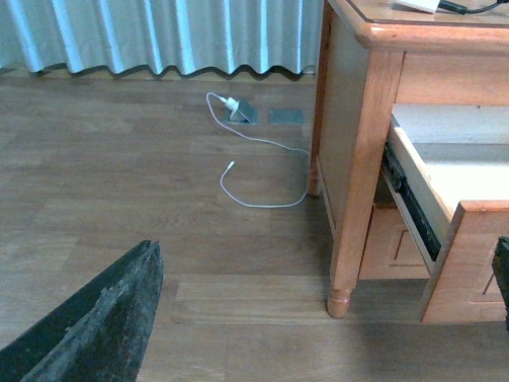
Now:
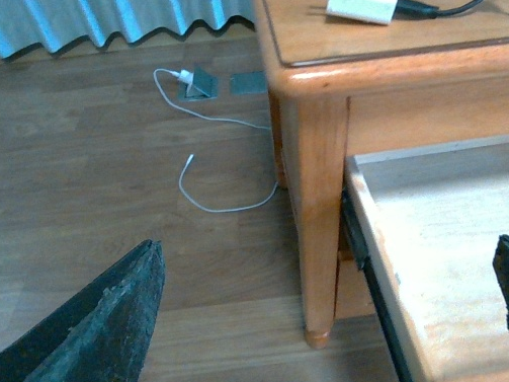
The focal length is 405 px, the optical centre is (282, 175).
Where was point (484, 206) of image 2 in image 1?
[490, 175]
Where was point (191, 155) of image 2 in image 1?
[232, 162]
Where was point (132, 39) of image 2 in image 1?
[186, 71]
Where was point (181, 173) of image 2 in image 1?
[222, 175]
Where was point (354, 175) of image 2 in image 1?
[396, 127]
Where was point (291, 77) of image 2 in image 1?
[372, 28]
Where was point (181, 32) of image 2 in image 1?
[229, 72]
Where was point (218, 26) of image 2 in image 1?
[261, 71]
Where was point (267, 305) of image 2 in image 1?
[293, 281]
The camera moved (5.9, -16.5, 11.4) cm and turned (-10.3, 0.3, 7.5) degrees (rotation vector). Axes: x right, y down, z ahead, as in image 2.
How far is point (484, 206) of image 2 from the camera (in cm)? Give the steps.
In image 1: (490, 175)
Lens distortion: small
Corrected for the turn = (490, 175) rotated by (10.3, -0.3, -7.5) degrees = (485, 74)
Disparity in y = 74 − 206 = -132 px
Pixels from centre = 74 − 175 = -101 px
Depth = (focal length × move down − pixels from centre × move ahead) ÷ disparity = (405 × (-16.5) − (-101) × 11.4) ÷ (-132) = (-6682.5 − (-1151.4)) ÷ (-132) = -5531.1 ÷ (-132) = 41.9 cm
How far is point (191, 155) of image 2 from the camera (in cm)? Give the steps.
In image 1: (232, 162)
Lens distortion: small
Corrected for the turn = (232, 162) rotated by (10.3, -0.3, -7.5) degrees = (223, 95)
Disparity in y = 95 − 155 = -60 px
Pixels from centre = 95 − 175 = -80 px
Depth = (focal length × move down − pixels from centre × move ahead) ÷ disparity = (405 × (-16.5) − (-80) × 11.4) ÷ (-60) = (-6682.5 − (-912)) ÷ (-60) = -5770.5 ÷ (-60) = 96.2 cm
